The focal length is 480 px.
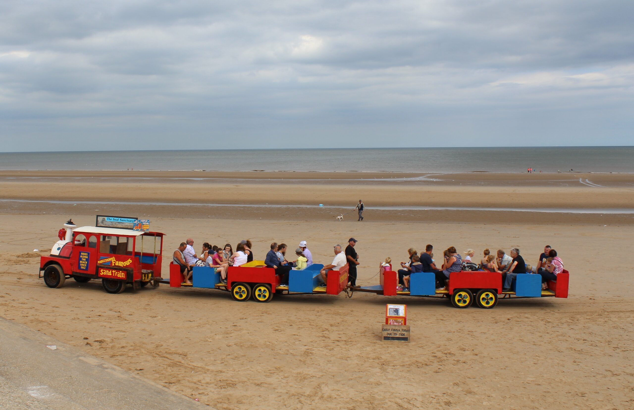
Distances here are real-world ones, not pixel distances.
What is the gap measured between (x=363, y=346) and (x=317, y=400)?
2404 mm

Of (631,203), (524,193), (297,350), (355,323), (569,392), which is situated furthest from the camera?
(524,193)

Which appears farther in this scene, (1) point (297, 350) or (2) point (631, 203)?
(2) point (631, 203)

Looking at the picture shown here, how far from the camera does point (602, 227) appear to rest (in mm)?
23812

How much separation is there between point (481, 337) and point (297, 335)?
379 cm

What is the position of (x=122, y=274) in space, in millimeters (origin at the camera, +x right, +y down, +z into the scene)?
(-5238, 1884, 12797)

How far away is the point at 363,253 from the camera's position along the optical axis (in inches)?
720

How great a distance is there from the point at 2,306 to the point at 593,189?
4557 centimetres

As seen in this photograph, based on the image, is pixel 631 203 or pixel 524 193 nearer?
pixel 631 203

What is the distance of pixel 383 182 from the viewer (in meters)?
52.7

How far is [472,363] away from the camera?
8469 mm

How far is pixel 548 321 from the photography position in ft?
35.8

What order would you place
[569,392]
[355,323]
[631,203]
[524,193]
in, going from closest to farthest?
[569,392] → [355,323] → [631,203] → [524,193]

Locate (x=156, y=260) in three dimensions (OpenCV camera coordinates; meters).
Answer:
(-4.53, 1.57, 13.44)

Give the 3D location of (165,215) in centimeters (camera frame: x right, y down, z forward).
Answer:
(-902, 61, 2831)

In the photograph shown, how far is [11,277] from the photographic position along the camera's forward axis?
14.3 meters

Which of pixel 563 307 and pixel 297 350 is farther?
pixel 563 307

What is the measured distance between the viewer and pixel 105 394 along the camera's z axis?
22.4ft

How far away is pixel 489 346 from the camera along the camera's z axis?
9.28 metres

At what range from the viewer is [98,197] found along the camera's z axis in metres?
37.8

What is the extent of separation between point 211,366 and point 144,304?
4.62 meters

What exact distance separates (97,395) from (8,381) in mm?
1468

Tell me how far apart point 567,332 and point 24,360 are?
409 inches
